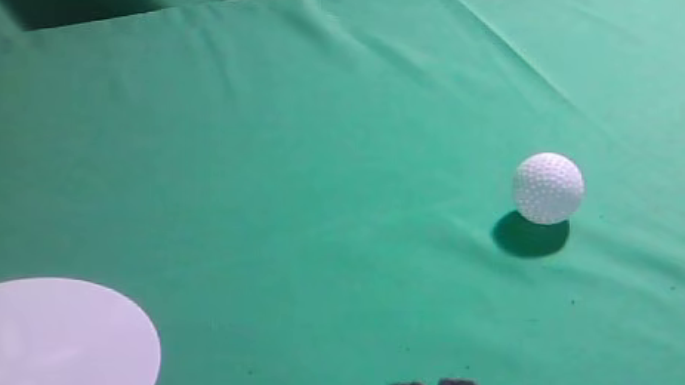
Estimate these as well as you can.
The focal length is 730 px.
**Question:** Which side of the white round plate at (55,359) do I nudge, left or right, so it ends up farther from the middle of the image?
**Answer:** right

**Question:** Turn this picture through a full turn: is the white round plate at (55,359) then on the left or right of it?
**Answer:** left

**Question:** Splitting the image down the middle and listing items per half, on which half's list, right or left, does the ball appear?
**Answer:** right

